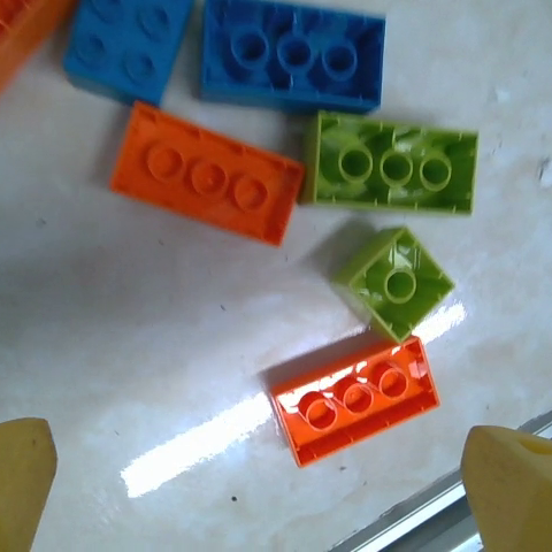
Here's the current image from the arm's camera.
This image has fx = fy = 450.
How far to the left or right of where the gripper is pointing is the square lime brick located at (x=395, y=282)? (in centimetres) 5.2 right
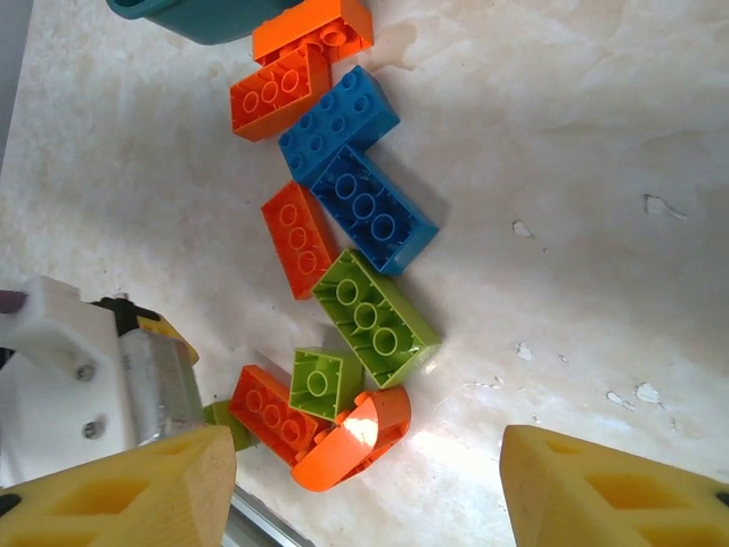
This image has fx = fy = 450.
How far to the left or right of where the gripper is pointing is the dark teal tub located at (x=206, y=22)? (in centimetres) 9.9 left
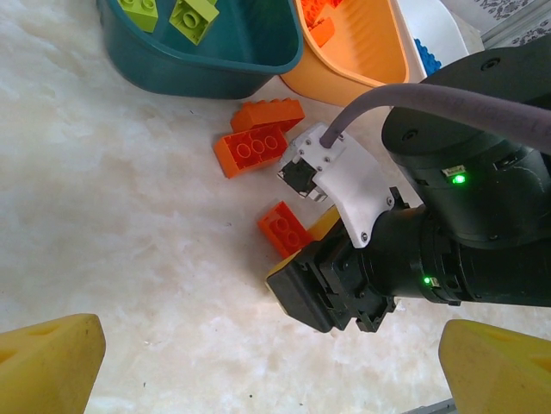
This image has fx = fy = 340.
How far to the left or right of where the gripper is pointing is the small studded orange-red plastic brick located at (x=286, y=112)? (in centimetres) 1.2 right
